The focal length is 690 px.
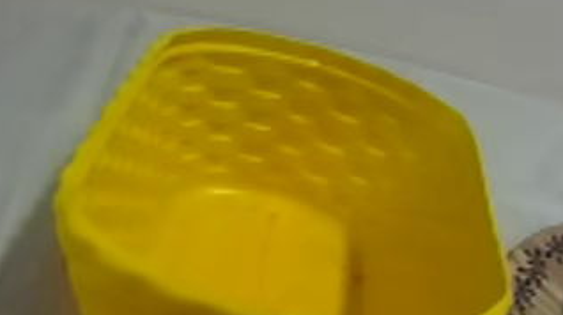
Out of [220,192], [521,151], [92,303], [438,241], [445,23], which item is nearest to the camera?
[92,303]

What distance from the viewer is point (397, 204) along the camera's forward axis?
43.0cm

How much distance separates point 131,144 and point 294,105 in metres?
0.121

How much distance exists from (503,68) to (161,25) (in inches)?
14.58

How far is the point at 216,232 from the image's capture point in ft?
1.402

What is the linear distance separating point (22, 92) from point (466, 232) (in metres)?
0.355

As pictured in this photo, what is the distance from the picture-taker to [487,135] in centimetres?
64.0

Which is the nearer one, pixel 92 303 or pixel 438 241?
pixel 92 303

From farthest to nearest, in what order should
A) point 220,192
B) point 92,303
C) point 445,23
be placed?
point 445,23, point 220,192, point 92,303

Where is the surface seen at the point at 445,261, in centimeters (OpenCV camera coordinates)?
(8.6, 5.3, 34.8)

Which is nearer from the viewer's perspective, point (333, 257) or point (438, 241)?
point (438, 241)

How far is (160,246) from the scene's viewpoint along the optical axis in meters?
0.402

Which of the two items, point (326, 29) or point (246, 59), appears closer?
point (246, 59)

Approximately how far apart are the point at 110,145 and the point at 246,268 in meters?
0.130

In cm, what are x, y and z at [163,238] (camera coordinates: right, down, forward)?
(-7.1, 4.8, 40.9)

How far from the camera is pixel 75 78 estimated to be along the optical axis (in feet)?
1.785

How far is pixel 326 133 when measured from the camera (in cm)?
44.7

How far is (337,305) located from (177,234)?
0.349ft

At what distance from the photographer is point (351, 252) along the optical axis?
44.2 cm

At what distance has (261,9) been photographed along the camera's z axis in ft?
2.275

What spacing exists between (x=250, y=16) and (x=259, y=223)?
0.314 metres

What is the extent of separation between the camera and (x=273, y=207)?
462mm

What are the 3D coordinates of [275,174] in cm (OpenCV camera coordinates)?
(-0.4, 1.1, 46.3)
